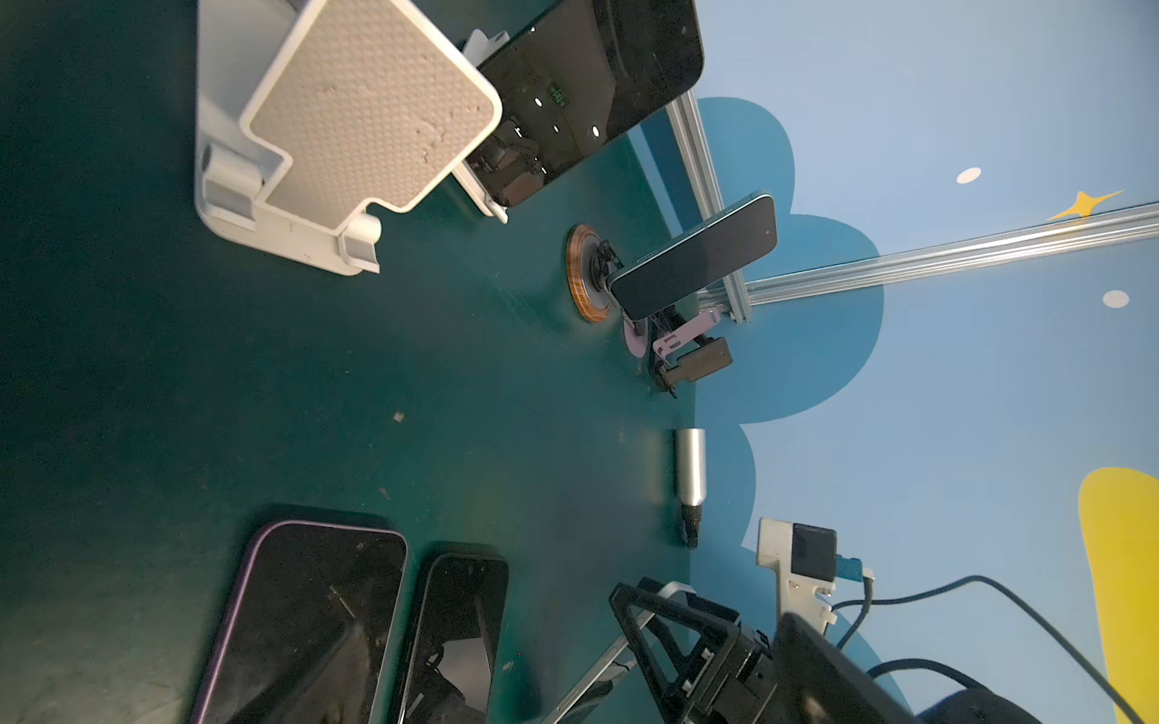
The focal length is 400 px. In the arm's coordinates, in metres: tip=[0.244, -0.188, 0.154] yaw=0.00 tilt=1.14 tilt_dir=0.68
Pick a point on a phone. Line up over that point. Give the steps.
Phone: pixel (453, 642)
Where the gripper would land: (269, 566)
Gap right in the image ≈ 0.102 m
Gap up in the image ≈ -0.061 m
Image right, in the arm's axes = (cos(yaw), sin(yaw)) = (cos(0.00), sin(0.00)) = (1.000, 0.000)
Image up, in the arm's axes = (-sin(yaw), cos(yaw)) = (0.000, 1.000)
Move = gap right · image right + gap up · image up = 0.102 · (1.000, 0.000) + (-0.061) · (0.000, 1.000) = (0.102, -0.061) m
Goal = tip + move = (0.244, -0.188) + (0.102, -0.061) = (0.346, -0.249) m
Length of the move = √(0.102² + (-0.061)²) = 0.119 m
Lined up to begin with (within 0.02 m)? 0.119 ≥ 0.02, so no
